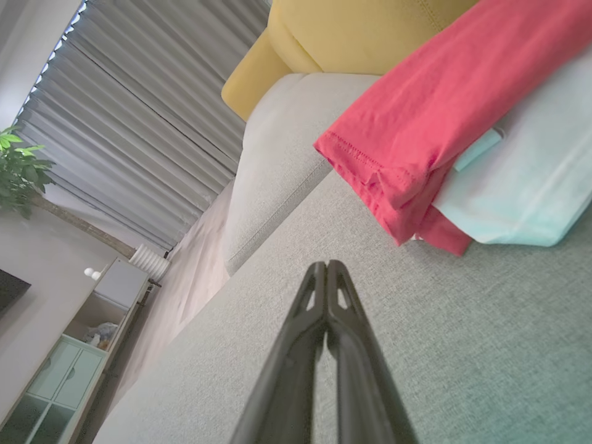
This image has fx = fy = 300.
By my estimate, the surface at (42, 54) is 120.8 inches from the camera.
By my estimate, the garment located at (452, 117) is 5.8 inches from the camera.
By my estimate, the cabinet located at (83, 351) is 81.4 inches from the camera.
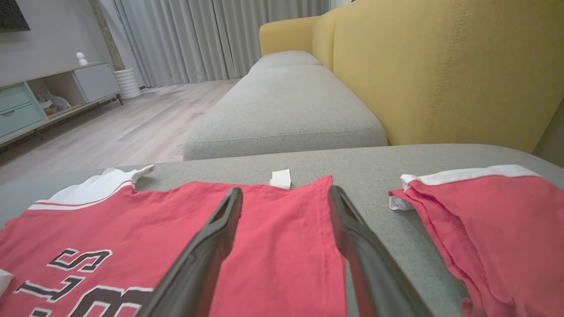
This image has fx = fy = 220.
By my estimate, the yellow backrest located at (440, 66) is 16.3 inches from the camera.
By my estimate, the surface at (228, 18) is 115.8 inches from the camera.
By my estimate, the surface at (381, 135) is 21.8 inches from the camera.
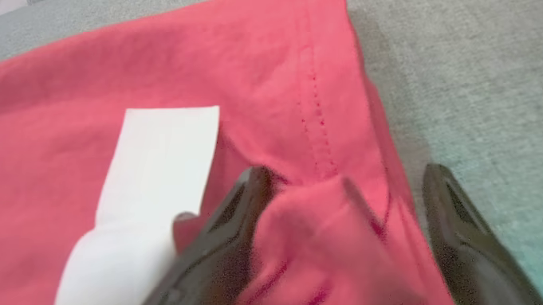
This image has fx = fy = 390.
By my estimate, the surface at (227, 125) is 4.5 inches from the camera.
By my estimate, the garment located at (26, 107) is 5.4 inches from the camera.
By my estimate, the surface at (273, 119) is 4.2 inches from the camera.
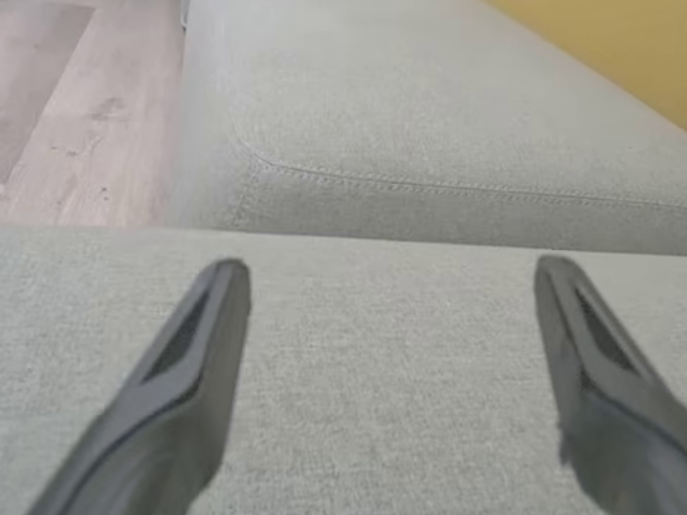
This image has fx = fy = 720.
By my estimate, the surface at (108, 8) is 83.4 inches from the camera.
By my estimate, the surface at (12, 193) is 43.0 inches from the camera.
By my estimate, the surface at (677, 136) is 29.1 inches from the camera.
